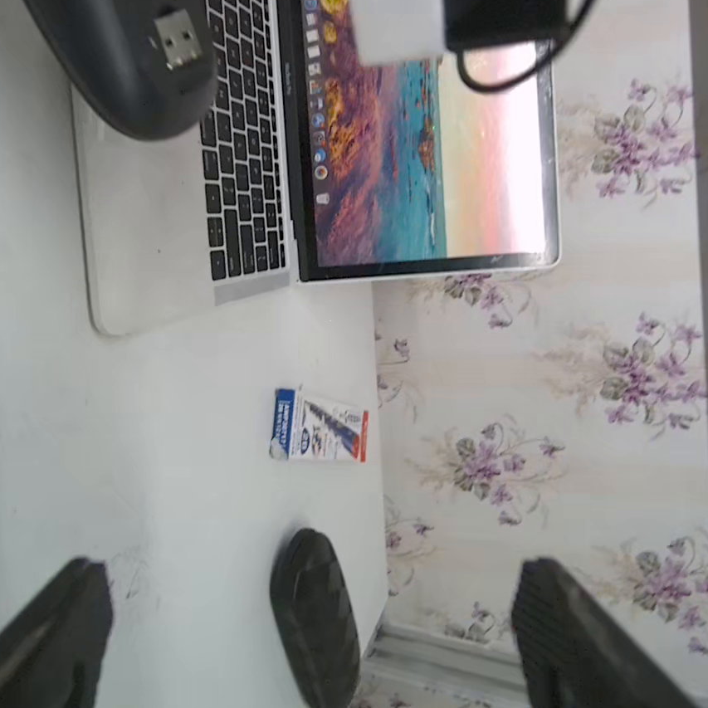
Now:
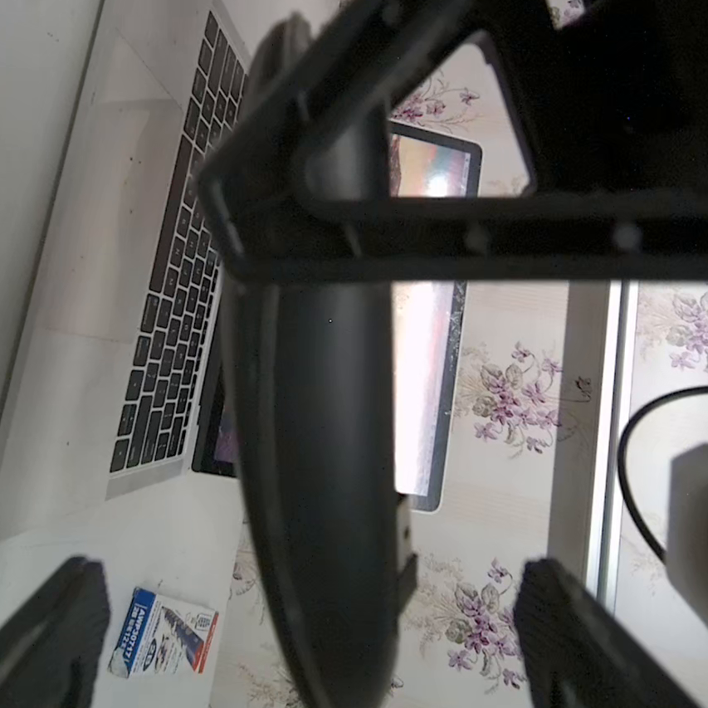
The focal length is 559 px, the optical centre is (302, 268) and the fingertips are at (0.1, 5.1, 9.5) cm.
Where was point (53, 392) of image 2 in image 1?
[127, 203]
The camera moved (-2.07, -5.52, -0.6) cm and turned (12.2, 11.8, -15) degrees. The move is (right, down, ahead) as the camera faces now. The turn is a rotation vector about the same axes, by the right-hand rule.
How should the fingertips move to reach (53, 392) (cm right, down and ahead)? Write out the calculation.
Same point in image 1: (127, 203)
Lens distortion: small, but non-square pixels can throw off triangulation
Depth ≈ 25.6 cm
Right of the camera ≈ -11.4 cm
Down from the camera ≈ 5.3 cm
Offset = (right, down, depth) − fingertips = (-11.4, 5.3, 25.6) − (0.1, 5.1, 9.5) = (-11.5, 0.2, 16.1) cm
Would closing now pinch that exact spot? no
